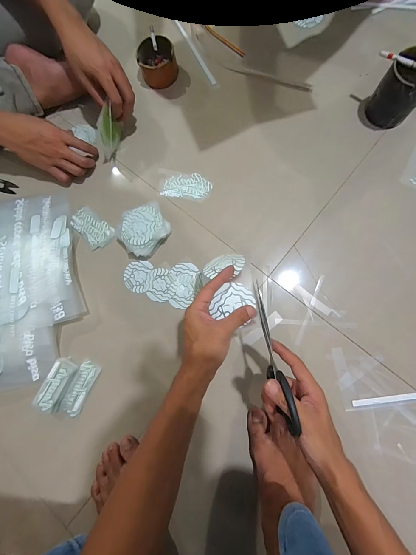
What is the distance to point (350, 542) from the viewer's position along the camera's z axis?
290 mm

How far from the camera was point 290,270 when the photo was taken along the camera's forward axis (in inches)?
19.37

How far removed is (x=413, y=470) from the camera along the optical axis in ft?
1.38

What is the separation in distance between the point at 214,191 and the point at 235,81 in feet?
0.88

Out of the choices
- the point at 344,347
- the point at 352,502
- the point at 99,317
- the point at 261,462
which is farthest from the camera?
the point at 99,317

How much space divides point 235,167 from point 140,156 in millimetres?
216

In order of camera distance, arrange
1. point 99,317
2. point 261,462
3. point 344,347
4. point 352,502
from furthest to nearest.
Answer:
point 99,317 > point 344,347 > point 261,462 > point 352,502

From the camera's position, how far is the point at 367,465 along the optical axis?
0.42m

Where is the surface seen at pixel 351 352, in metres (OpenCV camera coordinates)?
(0.263, 0.138, 0.457)

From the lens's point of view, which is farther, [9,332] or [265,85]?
[265,85]

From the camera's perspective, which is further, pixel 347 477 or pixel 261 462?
pixel 261 462

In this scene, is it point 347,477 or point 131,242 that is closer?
point 347,477

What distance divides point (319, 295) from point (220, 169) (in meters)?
0.33

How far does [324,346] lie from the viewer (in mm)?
464

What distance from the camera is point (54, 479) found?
0.49m

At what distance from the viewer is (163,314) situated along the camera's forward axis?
50.4cm

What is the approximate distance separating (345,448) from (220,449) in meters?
0.22

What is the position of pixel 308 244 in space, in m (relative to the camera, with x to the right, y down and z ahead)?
(0.199, -0.066, 0.494)

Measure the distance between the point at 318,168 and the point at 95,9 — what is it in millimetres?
687

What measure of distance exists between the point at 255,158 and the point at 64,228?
0.43 metres

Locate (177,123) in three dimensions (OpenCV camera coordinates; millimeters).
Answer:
(-70, -349, 566)

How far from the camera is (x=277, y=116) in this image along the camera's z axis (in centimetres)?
54.6

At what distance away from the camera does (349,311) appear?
466 mm
